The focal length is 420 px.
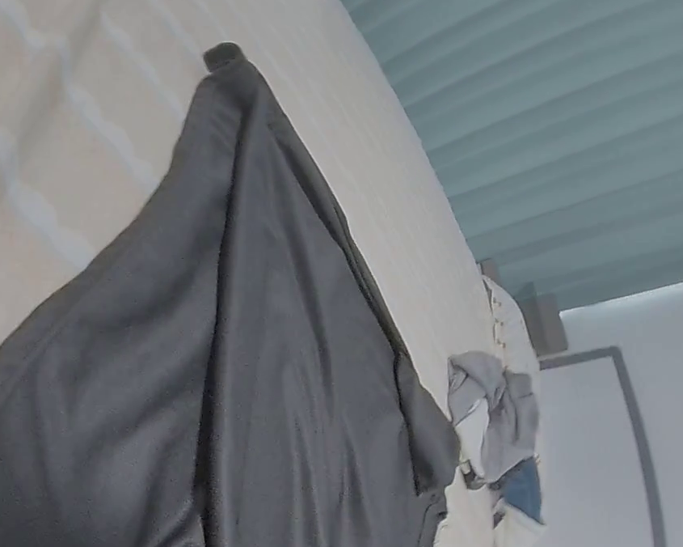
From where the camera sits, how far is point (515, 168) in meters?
1.69

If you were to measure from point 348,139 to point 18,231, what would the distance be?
1.711ft

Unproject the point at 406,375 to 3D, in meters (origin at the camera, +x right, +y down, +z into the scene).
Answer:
(0.075, 0.111, 0.479)

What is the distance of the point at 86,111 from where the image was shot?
0.649 ft

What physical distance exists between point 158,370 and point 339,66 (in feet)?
2.38

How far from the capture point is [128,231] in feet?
0.64

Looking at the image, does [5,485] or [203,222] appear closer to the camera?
[5,485]

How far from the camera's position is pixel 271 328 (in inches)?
10.92

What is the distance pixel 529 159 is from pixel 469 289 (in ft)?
2.43

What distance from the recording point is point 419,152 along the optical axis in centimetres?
122.6

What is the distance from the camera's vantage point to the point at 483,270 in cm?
196.5

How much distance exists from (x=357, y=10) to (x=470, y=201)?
828mm

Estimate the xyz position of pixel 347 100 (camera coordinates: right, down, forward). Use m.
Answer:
(0.022, -0.283, 0.707)

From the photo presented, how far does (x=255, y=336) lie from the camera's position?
0.829 feet

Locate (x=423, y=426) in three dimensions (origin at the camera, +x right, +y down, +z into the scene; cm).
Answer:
(9.8, 16.4, 46.3)

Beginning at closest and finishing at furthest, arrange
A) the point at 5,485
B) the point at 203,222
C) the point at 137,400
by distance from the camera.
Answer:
1. the point at 5,485
2. the point at 137,400
3. the point at 203,222

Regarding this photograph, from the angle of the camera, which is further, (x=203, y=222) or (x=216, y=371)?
(x=203, y=222)

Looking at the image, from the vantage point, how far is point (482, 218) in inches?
72.27

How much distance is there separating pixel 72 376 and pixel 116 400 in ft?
0.08

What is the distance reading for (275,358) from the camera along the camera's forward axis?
271 millimetres

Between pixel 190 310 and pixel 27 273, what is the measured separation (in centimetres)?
9.0

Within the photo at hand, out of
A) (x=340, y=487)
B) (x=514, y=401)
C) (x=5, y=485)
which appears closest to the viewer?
(x=5, y=485)

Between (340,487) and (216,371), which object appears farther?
(340,487)
